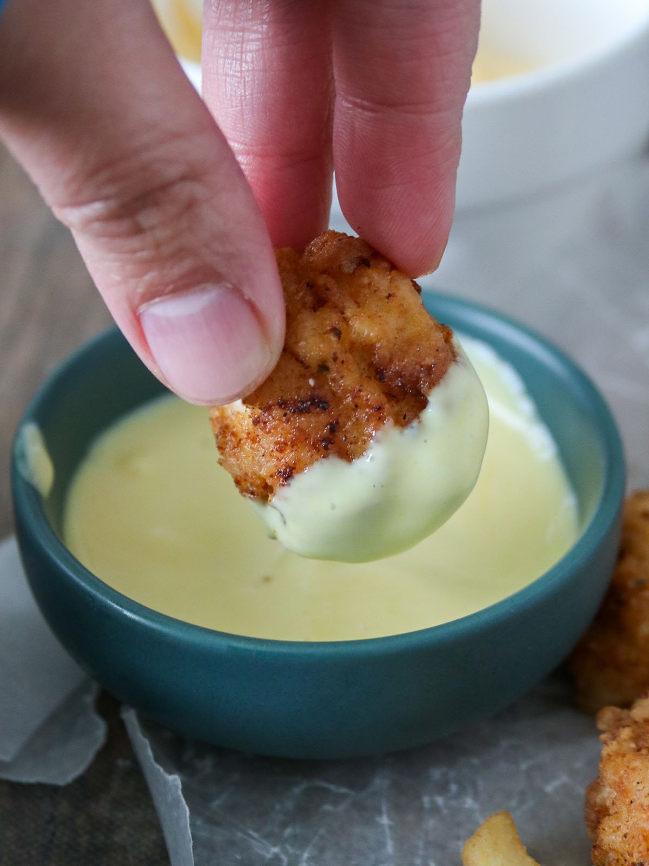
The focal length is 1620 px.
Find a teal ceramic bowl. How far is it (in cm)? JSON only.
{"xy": [337, 670], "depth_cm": 21.4}
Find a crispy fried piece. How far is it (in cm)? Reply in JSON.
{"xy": [335, 366], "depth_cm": 21.1}
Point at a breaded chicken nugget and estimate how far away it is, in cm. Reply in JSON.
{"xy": [356, 413], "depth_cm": 21.2}
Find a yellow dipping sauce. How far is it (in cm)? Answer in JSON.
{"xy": [279, 591], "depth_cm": 24.1}
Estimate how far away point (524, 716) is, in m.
0.247
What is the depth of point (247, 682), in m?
0.216
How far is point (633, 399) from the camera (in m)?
0.322
